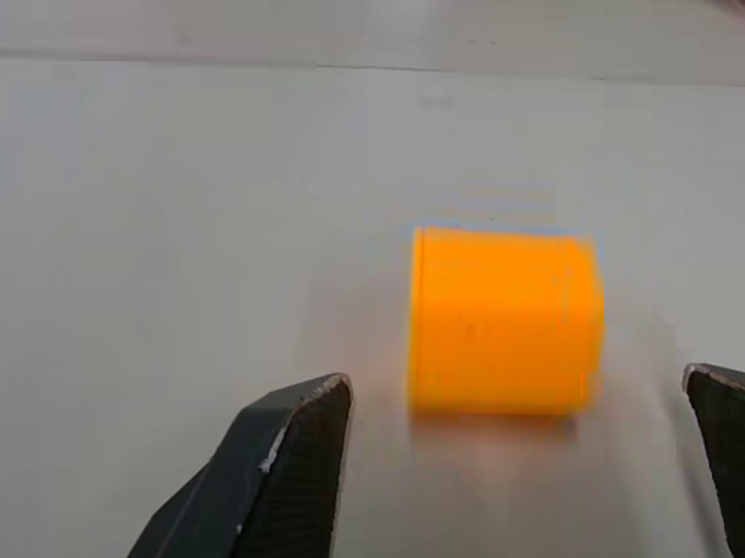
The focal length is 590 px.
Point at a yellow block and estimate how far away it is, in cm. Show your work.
Position in the image: (504, 320)
Endpoints: (411, 321), (603, 327)
Apparent size = sqrt((603 - 411)^2 + (327 - 321)^2) = 192 px
True size: about 3.2 cm
Distance from the camera = focal length * true size / apparent size = 590 * 3.2 / 192 = 9.8 cm
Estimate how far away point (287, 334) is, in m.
0.120
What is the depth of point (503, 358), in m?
0.099
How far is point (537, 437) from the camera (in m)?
0.110
